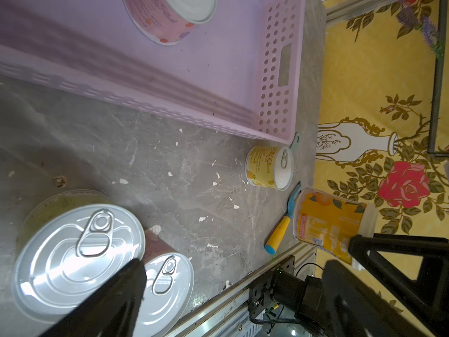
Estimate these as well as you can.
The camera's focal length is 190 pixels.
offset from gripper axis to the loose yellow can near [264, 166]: right: 6 cm, down: 6 cm
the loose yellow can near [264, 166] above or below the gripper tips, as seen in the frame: above
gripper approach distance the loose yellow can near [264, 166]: 23 cm
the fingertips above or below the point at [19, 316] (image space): above
